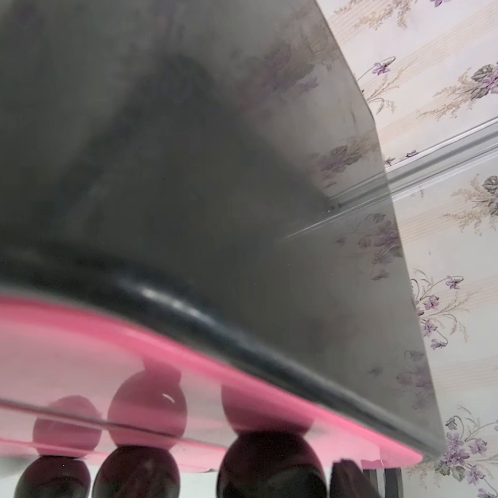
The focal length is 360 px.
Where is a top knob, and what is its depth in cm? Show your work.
Location: (271, 493)
Opposite edges: (216, 496), (327, 496)
Size in pixels = 327 - 216 = 111 px
Physical size ≈ 2.9 cm
Depth = focal length * physical size / size in pixels = 360 * 2.9 / 111 = 9.4 cm
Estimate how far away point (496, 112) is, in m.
0.517
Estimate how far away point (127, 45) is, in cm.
6.1
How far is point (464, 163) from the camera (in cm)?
57.4
